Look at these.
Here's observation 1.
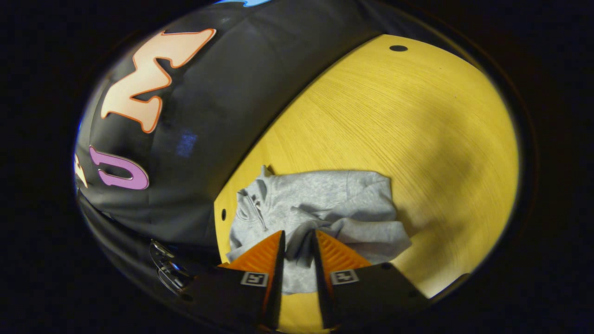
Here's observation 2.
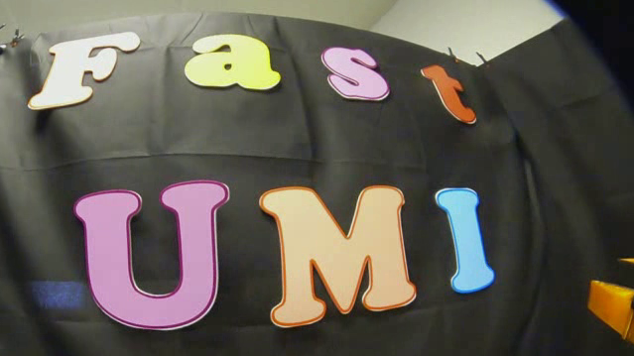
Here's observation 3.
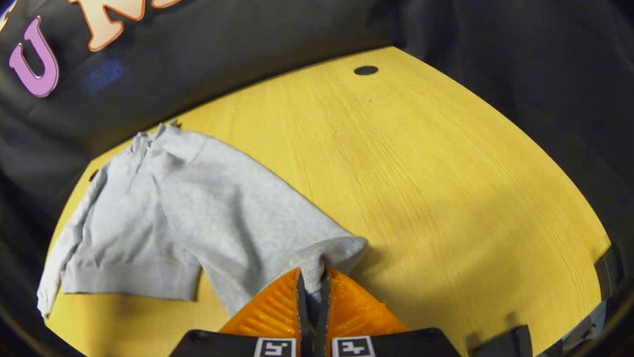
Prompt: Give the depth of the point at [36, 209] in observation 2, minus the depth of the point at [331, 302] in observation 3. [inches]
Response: 14.2

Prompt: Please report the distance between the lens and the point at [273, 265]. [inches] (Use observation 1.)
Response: 3.0

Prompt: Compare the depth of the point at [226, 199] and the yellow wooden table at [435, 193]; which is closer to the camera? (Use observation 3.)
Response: yellow wooden table at [435, 193]

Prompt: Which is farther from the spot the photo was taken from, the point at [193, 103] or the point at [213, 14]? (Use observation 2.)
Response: point at [213, 14]

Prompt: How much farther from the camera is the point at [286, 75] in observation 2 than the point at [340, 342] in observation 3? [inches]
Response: 30.2

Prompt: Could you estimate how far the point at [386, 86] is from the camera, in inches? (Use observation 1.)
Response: 7.8

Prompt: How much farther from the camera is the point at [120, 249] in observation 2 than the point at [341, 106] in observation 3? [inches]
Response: 3.5

